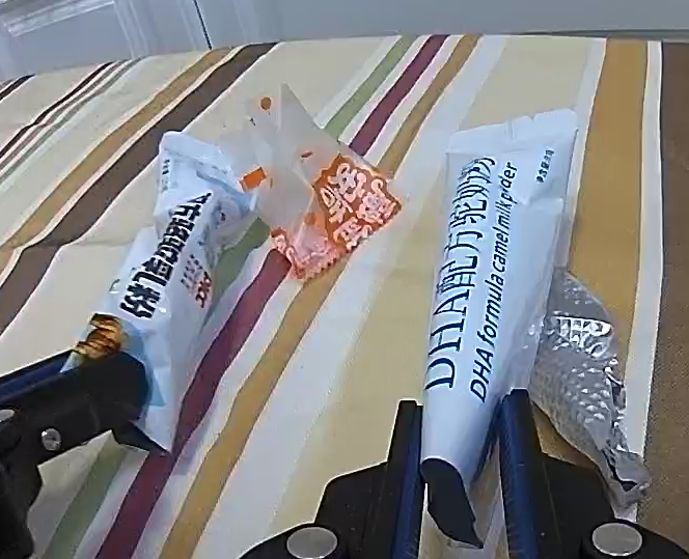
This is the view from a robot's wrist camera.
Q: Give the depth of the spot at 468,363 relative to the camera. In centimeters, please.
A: 12.6
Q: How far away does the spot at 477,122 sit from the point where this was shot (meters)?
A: 0.281
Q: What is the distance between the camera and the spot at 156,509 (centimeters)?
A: 17.1
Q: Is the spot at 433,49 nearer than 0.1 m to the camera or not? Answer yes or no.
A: no
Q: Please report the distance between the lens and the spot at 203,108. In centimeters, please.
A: 37.3
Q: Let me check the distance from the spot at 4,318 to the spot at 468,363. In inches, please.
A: 9.0
